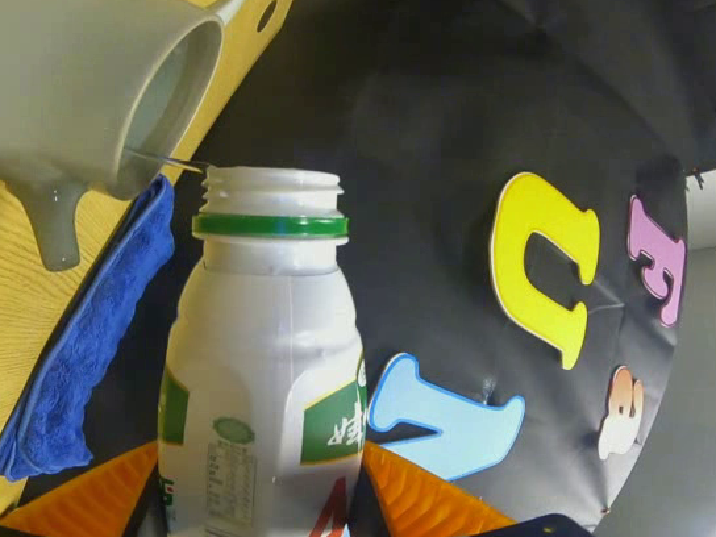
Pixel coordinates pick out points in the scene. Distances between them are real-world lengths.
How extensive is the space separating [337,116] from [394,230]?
20.5 cm

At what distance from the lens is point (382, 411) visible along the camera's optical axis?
500 millimetres

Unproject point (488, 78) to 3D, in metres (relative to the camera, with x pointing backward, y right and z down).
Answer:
(-0.613, 0.239, -0.350)

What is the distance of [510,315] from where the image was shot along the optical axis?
1.974 feet

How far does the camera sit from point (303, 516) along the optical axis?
0.294 ft

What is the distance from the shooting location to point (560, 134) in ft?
2.24

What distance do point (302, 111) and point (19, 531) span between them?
1.968 ft

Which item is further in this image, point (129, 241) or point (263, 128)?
point (263, 128)

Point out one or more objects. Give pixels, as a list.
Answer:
- smooth plastic water bottle (263, 399)
- glazed teapot (67, 82)

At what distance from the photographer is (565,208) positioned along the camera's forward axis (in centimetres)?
69.2

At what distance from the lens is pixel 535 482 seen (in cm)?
60.6

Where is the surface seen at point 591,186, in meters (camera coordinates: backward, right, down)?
(-0.741, 0.487, -0.179)

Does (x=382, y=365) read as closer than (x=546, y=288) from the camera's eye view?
Yes

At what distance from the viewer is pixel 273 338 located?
0.276ft

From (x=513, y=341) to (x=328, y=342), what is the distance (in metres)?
0.58

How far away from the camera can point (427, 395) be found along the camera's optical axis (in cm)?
52.7

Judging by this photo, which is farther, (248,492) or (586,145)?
(586,145)

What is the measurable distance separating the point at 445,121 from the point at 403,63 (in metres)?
0.12
